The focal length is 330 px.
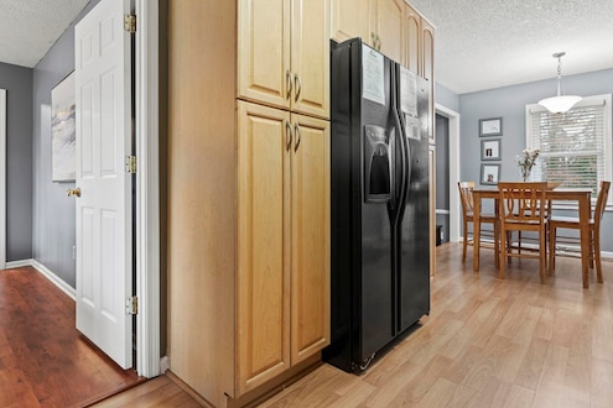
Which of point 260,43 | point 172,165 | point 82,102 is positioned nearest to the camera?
point 260,43

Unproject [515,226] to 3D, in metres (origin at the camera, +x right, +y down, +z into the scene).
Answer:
(2.16, 0.23, 3.34)

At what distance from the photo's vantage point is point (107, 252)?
6.41ft

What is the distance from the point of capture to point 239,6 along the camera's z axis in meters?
1.33

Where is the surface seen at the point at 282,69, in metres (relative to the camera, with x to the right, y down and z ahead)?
(-0.10, -0.61, 1.51)

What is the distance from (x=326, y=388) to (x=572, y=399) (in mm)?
1115

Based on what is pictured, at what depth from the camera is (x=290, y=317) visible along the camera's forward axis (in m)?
1.59

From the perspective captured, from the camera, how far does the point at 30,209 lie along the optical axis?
14.4 ft

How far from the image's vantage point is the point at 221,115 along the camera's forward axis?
141 centimetres

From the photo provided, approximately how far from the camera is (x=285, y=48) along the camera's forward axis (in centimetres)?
152

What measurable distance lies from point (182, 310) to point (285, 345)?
534mm

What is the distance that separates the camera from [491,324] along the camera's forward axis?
229cm

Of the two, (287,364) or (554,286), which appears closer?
(287,364)

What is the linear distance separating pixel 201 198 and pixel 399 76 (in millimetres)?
1303

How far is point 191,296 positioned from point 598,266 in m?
3.76

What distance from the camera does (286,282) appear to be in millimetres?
1561

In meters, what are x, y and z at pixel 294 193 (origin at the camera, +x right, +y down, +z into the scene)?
(-0.06, -0.05, 1.58)

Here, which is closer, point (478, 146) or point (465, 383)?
point (465, 383)

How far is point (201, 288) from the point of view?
61.0 inches

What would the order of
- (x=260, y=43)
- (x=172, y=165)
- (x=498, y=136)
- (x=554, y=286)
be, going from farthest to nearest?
1. (x=498, y=136)
2. (x=554, y=286)
3. (x=172, y=165)
4. (x=260, y=43)

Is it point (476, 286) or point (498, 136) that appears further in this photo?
point (498, 136)

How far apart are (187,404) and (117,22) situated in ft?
6.40

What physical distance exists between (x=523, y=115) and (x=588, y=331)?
3.78m
